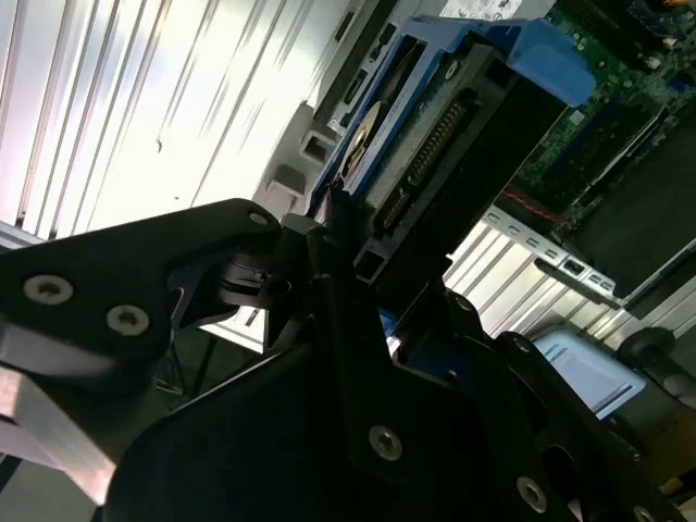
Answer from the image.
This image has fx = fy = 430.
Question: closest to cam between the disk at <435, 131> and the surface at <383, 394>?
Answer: The surface at <383, 394>.

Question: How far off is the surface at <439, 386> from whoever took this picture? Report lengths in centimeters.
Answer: 8.8 cm.

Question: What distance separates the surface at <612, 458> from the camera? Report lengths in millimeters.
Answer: 90 mm.

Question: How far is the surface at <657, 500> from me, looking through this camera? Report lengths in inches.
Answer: 3.3 in.

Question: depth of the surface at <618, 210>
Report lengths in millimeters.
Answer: 484 mm.

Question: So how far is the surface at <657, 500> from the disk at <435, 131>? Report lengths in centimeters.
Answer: 9.5 cm.

